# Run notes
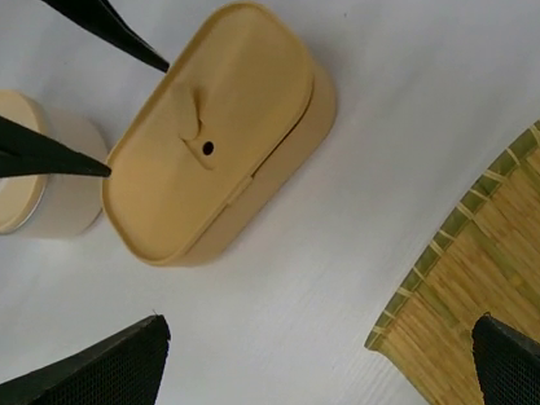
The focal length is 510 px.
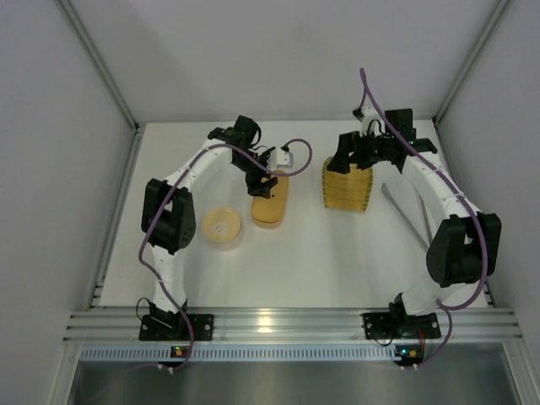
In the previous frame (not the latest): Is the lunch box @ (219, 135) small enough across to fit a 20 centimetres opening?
Yes.
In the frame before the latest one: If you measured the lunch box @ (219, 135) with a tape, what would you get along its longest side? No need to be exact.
19 centimetres.
